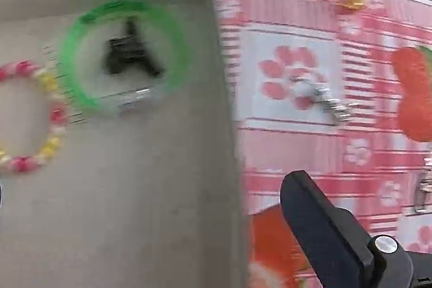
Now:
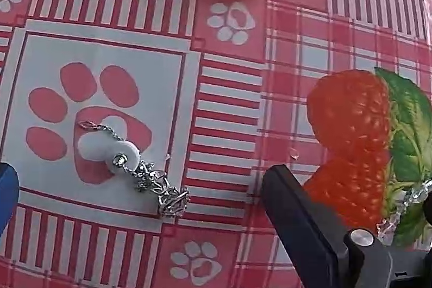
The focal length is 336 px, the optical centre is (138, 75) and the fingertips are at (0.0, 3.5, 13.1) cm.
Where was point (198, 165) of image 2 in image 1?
[349, 96]
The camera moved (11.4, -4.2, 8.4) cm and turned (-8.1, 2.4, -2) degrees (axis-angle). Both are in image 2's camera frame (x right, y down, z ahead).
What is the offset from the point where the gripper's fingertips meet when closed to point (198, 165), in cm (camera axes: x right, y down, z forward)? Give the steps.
In image 1: (349, 96)
Lens distortion: too large to triangulate
Depth by eye ≈ 11.8 cm
Right of the camera ≈ 2.2 cm
Down from the camera ≈ 3.3 cm
From the fingertips = (right, down, depth) − fingertips = (2.2, 3.3, 11.8) − (0.0, 3.5, 13.1) = (2.2, -0.2, -1.3) cm
If I closed now, would that point be between the fingertips? maybe
